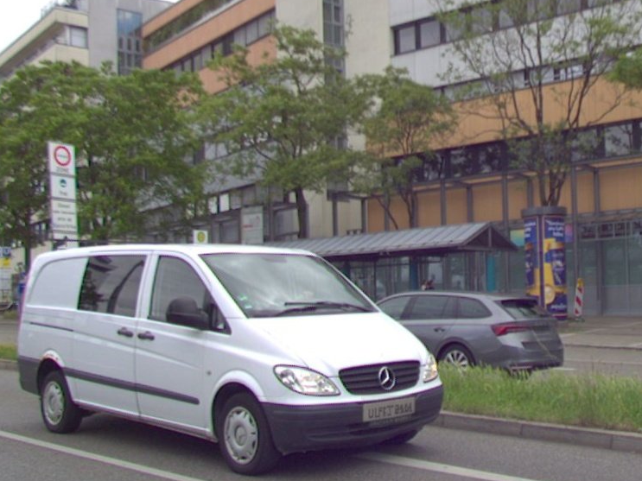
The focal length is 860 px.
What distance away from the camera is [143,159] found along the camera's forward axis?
41652 millimetres

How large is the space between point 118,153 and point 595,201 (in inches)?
854

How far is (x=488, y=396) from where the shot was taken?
9.07 m

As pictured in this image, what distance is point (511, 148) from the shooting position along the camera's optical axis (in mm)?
32900

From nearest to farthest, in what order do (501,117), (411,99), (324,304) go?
1. (324,304)
2. (411,99)
3. (501,117)

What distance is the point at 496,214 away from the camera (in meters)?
40.3

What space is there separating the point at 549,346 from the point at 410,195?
1023 inches

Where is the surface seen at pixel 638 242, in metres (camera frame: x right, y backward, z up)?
(13.63, -35.51, -0.04)

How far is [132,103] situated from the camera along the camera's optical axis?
147 ft

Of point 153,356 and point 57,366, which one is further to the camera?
point 57,366

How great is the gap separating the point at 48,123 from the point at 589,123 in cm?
2465

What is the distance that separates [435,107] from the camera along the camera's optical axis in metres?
36.7

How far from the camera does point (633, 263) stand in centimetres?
3557

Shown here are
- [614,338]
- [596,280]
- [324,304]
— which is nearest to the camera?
[324,304]

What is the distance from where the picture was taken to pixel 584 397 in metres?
8.58

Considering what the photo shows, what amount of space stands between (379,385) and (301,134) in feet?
106

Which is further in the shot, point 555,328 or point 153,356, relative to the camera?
point 555,328

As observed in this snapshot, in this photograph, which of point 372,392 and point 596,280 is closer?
point 372,392

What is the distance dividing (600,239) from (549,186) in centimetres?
342

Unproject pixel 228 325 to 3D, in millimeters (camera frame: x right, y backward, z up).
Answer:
(-765, -7508, -713)

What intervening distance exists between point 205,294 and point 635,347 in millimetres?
6347

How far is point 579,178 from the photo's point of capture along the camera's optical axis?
122ft

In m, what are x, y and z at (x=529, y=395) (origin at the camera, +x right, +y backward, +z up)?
(2.22, -8.92, -1.60)
